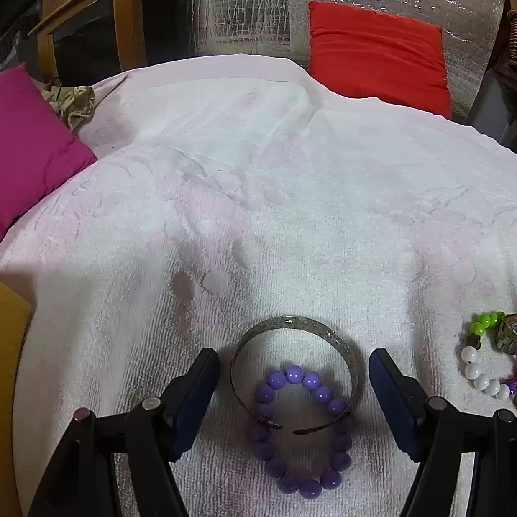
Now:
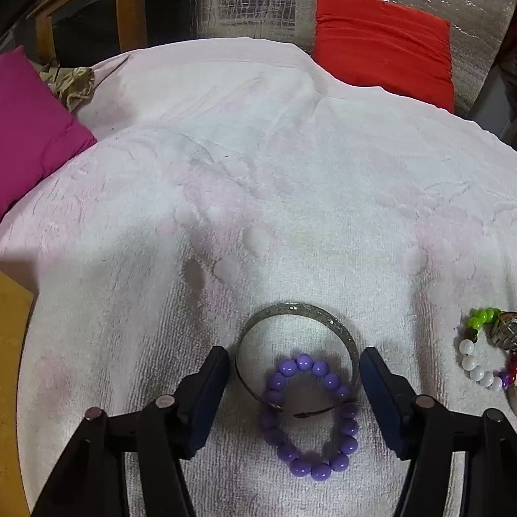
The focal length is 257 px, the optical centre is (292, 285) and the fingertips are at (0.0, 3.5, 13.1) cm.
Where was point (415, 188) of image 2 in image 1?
[411, 194]
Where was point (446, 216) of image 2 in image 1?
[443, 220]
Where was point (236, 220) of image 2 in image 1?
[226, 232]
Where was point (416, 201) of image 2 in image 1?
[411, 206]
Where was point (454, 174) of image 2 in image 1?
[451, 178]
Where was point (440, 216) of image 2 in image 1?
[437, 220]
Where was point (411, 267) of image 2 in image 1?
[407, 274]
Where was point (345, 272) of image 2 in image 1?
[337, 281]
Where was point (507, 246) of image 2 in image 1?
[508, 247]
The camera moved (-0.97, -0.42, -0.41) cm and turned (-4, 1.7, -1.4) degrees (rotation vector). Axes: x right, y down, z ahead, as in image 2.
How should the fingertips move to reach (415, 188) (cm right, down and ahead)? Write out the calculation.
Same point in image 1: (411, 194)
Lens distortion: too large to triangulate
Estimated depth ~ 19.2 cm
Right of the camera ~ 10.7 cm
Down from the camera ~ -8.4 cm
Offset = (right, down, depth) - fingertips = (10.7, -8.4, 19.2) - (0.0, 3.5, 13.1) = (10.7, -11.9, 6.1) cm
If I closed now, would that point be between the fingertips? no
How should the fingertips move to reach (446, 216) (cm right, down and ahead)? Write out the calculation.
Same point in image 1: (443, 220)
Lens distortion: too large to triangulate
Estimated depth ~ 17.4 cm
Right of the camera ~ 12.4 cm
Down from the camera ~ -5.5 cm
Offset = (right, down, depth) - fingertips = (12.4, -5.5, 17.4) - (0.0, 3.5, 13.1) = (12.4, -9.0, 4.3) cm
If I closed now, would that point be between the fingertips? no
